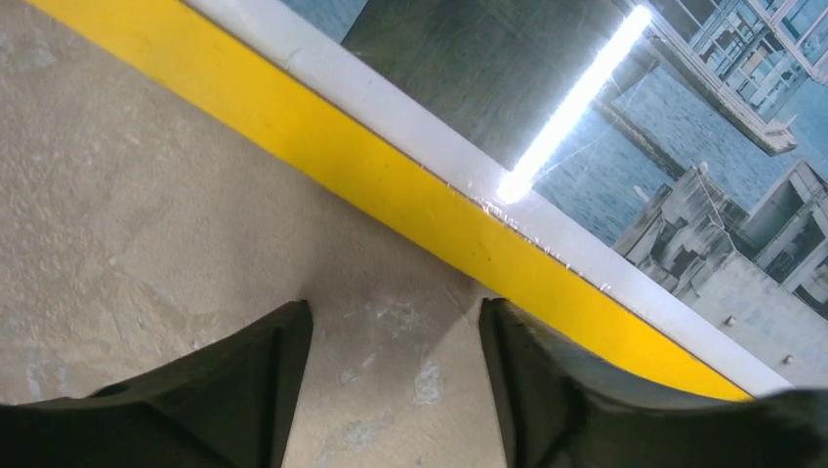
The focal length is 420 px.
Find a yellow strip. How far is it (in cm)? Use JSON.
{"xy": [150, 31], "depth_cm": 11.2}
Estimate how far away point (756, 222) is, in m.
0.158
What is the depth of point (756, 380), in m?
0.186
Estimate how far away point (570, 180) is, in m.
0.148
